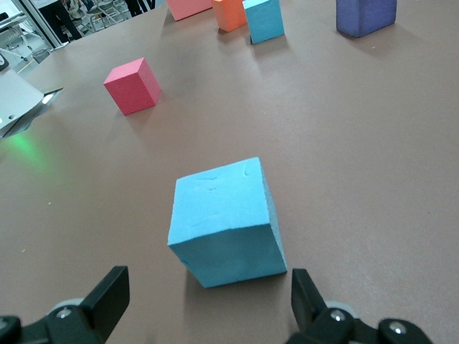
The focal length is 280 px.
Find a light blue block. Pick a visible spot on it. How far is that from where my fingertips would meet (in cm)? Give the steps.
Where the fingertips would meet: pixel (213, 274), depth ≈ 16.4 cm
Light blue block: pixel (263, 14), depth ≈ 48.2 cm
Ahead = object depth − fingertip depth = 48.2 − 16.4 = 31.8 cm
Right of the fingertips ≈ 6.7 cm
Down from the fingertips ≈ -33.7 cm
Total distance = √(ahead² + right² + down²) = √(31.8² + 6.7² + (-33.7)²) = 46.8 cm
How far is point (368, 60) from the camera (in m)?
0.357
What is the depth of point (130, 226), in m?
0.277
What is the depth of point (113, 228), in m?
0.282
